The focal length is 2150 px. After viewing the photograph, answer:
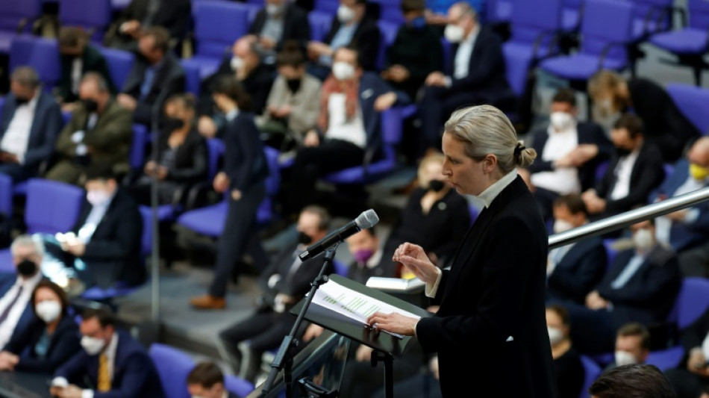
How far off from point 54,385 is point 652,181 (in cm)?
337

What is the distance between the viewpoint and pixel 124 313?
1302 centimetres

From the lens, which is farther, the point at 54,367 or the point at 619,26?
the point at 619,26

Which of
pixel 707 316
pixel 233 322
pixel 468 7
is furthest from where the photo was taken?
pixel 468 7

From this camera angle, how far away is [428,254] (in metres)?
10.6

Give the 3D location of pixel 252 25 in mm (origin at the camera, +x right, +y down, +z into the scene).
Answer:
(-776, -1325, 16391)

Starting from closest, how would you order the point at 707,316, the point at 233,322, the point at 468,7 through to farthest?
the point at 707,316
the point at 233,322
the point at 468,7

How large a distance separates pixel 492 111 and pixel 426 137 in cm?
965

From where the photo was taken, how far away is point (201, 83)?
51.6 feet

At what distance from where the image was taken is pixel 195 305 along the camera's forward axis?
1279 cm

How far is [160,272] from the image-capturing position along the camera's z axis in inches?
542

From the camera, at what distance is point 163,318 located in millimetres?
12641

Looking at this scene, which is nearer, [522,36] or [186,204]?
[186,204]

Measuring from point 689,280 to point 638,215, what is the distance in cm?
431

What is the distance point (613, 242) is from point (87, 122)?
14.8ft

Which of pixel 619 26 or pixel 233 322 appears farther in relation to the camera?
pixel 619 26

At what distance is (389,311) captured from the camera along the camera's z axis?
4.77 metres

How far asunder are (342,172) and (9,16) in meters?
5.58

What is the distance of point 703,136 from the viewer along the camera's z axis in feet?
38.9

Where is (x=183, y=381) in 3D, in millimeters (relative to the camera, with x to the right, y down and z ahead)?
(-775, 827, 9773)

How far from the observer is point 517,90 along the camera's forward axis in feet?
47.1

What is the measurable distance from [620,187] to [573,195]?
3.44ft

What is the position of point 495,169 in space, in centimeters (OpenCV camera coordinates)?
(29, -6, 439)
